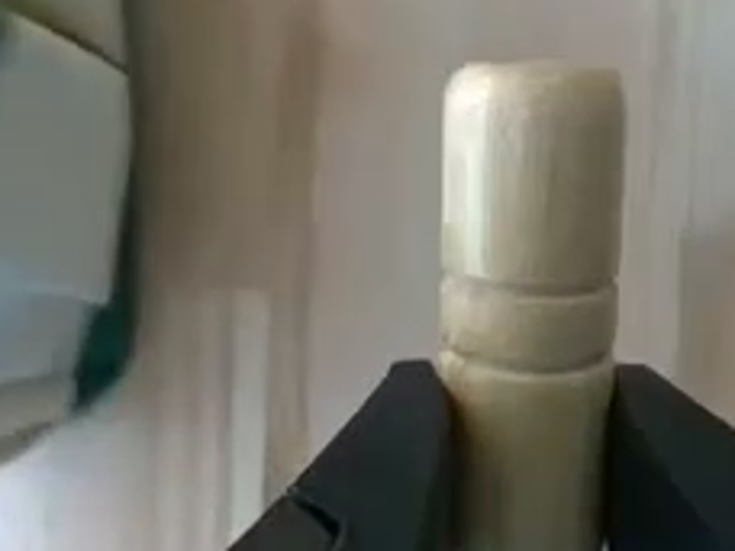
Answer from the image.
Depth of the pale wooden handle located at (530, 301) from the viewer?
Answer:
9.0 centimeters.
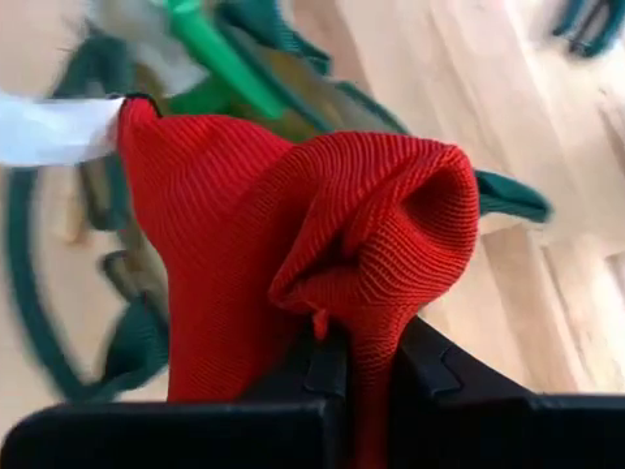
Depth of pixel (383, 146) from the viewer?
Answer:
8.7 centimeters.
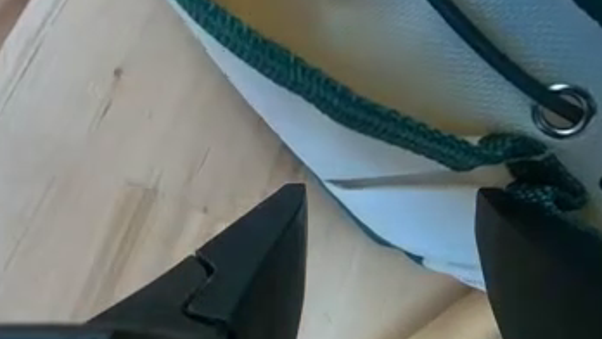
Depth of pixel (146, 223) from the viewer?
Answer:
17.8 centimeters.
